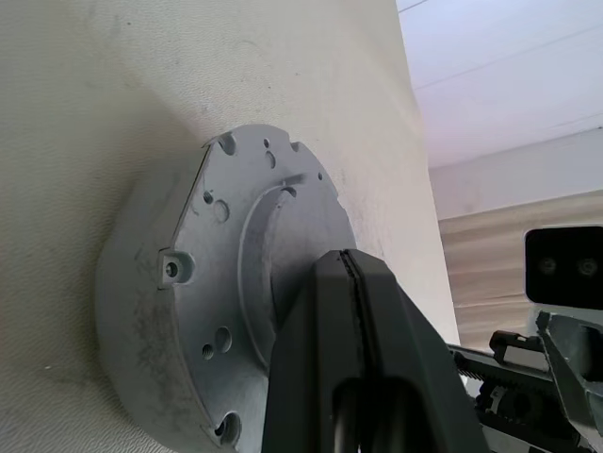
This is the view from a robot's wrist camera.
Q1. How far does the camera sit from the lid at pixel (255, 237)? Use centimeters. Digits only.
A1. 9.0

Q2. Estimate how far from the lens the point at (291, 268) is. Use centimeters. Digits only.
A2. 9.8

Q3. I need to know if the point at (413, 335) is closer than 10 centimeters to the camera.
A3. Yes.

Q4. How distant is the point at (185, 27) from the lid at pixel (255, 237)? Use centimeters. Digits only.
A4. 8.6

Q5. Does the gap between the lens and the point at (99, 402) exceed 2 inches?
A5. Yes.

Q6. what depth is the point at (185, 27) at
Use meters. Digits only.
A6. 0.126

